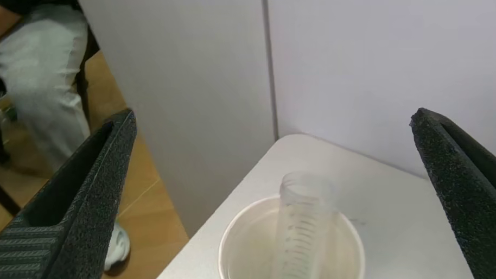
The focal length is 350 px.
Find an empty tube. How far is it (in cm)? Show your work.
Position in the image: (301, 240)
Edge pixels: (277, 242), (324, 247)
Apparent size = sqrt((324 - 277)^2 + (247 - 242)^2) = 47 px
Real size: about 2.9 cm
Distance = focal length * real size / apparent size = 350 * 2.9 / 47 = 21.6 cm
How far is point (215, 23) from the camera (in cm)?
41.5
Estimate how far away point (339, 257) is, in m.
0.203
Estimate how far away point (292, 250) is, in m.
0.214
